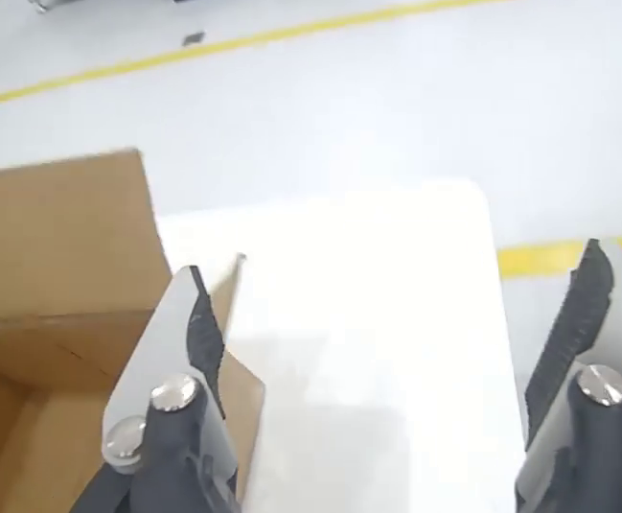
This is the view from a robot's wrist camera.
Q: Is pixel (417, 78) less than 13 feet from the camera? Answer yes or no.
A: yes
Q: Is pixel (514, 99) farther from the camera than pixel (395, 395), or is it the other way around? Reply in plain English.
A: The more distant is pixel (514, 99).
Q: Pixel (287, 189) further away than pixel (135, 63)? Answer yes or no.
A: no
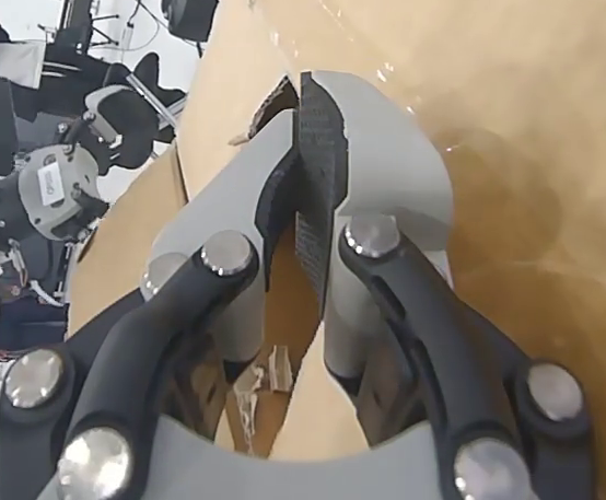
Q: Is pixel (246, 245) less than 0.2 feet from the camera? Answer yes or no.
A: no
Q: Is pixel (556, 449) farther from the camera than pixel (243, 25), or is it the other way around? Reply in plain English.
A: The more distant is pixel (243, 25).
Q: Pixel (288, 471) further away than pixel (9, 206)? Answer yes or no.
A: no
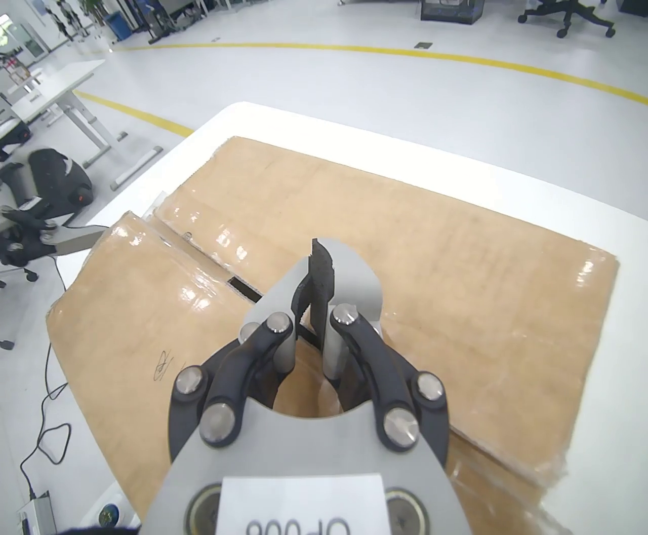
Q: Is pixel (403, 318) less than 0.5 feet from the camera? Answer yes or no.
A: yes
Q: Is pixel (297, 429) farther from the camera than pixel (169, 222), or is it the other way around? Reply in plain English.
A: The more distant is pixel (169, 222).
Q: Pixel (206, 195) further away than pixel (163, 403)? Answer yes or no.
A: yes
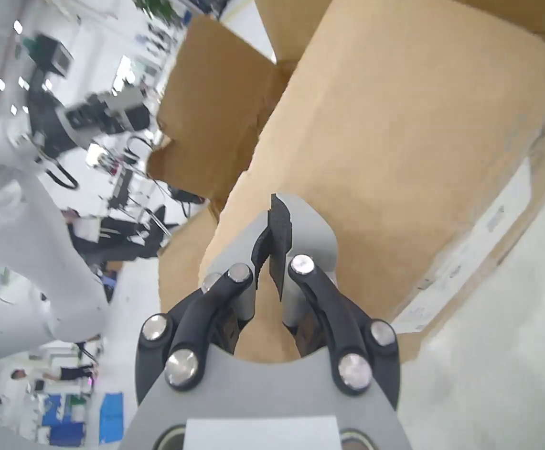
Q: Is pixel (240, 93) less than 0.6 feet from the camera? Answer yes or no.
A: no
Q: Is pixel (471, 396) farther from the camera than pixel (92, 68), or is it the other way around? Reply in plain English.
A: The more distant is pixel (92, 68).
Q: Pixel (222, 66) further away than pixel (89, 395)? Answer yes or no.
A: no
